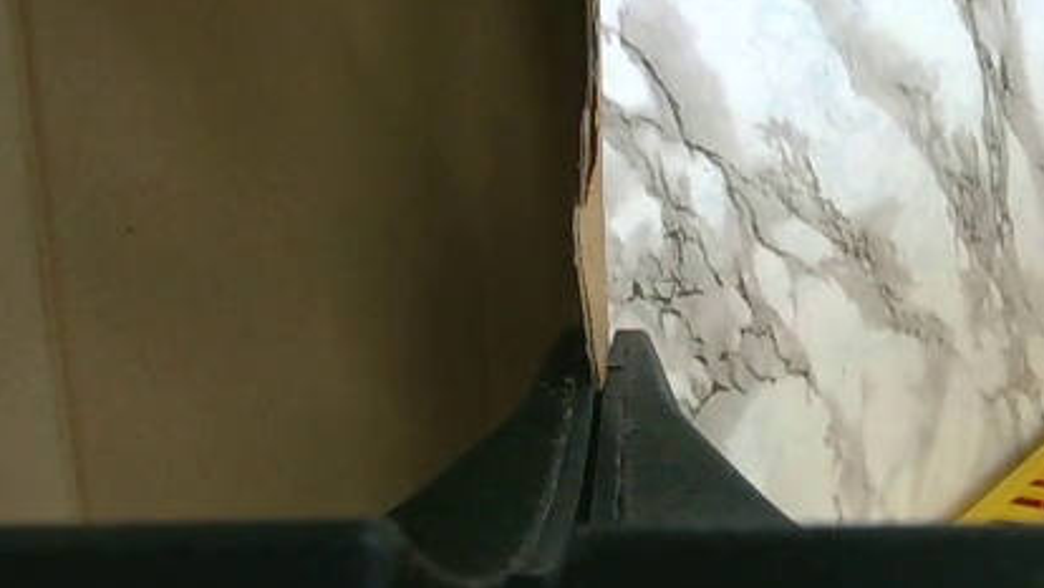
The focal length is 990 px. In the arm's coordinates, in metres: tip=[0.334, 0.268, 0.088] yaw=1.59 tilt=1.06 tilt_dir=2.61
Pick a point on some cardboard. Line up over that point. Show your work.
Cardboard: pixel (218, 66)
Going straight down, the gripper lands at: (437, 324)
Error right in the picture: about -0.036 m
Error up in the picture: about 0.046 m
Picture right, in the arm's axes = (cos(yaw), sin(yaw)) = (cos(1.59), sin(1.59)) = (-0.019, 1.000)
Picture up, in the arm's axes = (-sin(yaw), cos(yaw)) = (-1.000, -0.019)
Move = error right * picture right + error up * picture up = -0.036 * (-0.019, 1.000) + 0.046 * (-1.000, -0.019) = (-0.045, -0.037) m
Target = tip + move = (0.334, 0.268) + (-0.045, -0.037) = (0.289, 0.231) m
Length of the move = sqrt((-0.045)^2 + (-0.037)^2) = 0.058 m
Lined up already (within 0.02 m)? 0.058 >= 0.02, so no
